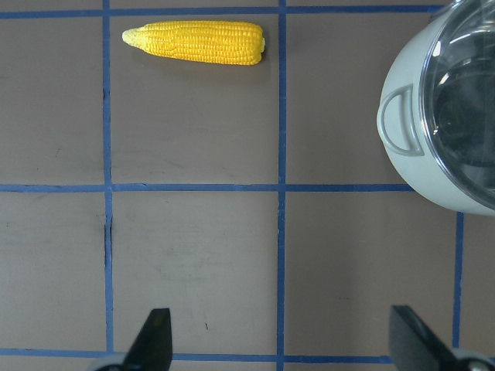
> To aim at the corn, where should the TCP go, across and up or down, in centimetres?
6.0 to the left / 20.5 up
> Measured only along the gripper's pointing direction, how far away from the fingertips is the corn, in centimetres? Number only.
30.1
